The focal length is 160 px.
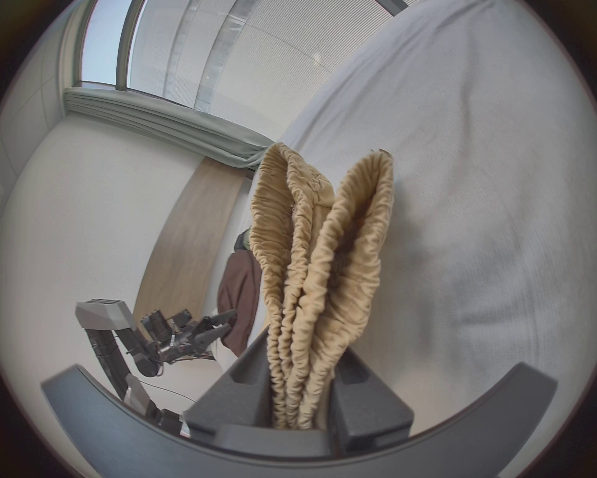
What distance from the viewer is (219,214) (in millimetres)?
1080

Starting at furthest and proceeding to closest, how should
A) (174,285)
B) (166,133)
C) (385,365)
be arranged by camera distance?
(166,133), (174,285), (385,365)

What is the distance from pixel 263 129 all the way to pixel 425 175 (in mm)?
1345

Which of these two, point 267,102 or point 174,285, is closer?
point 174,285

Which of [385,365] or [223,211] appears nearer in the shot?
[385,365]

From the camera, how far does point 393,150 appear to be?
18.3cm

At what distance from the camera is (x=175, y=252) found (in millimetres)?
837

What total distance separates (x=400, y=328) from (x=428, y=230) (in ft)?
0.307

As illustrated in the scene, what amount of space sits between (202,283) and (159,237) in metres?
0.398

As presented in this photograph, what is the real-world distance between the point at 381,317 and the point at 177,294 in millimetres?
1019

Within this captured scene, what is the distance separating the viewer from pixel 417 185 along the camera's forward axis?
5.68 inches

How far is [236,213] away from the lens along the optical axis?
3.933 feet

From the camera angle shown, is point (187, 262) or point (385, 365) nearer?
point (385, 365)

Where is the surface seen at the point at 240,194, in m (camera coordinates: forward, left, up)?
(1.279, 0.484, 0.373)

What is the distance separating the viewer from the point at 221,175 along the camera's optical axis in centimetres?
119.3

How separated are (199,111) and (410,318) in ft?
5.061

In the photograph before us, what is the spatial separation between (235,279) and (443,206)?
547 millimetres

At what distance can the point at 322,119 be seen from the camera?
44.2cm

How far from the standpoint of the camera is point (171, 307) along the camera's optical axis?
0.719 meters

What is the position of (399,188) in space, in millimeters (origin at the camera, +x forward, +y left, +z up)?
(165, -118, 60)

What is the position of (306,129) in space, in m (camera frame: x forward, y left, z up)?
(0.516, -0.029, 0.397)

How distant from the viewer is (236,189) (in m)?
1.217

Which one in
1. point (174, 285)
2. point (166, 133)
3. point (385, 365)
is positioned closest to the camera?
point (385, 365)
